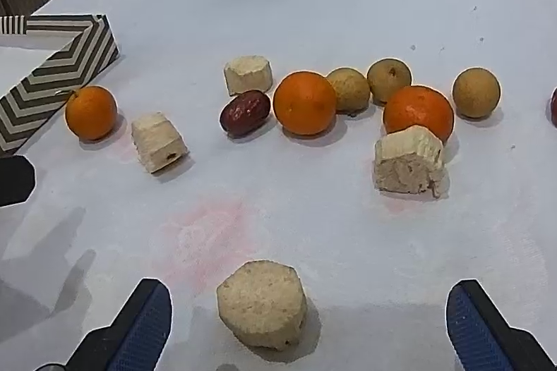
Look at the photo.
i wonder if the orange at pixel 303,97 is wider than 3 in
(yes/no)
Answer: no
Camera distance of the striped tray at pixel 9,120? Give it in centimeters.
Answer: 23.3 cm
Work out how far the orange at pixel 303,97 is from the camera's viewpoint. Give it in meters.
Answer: 0.207 m
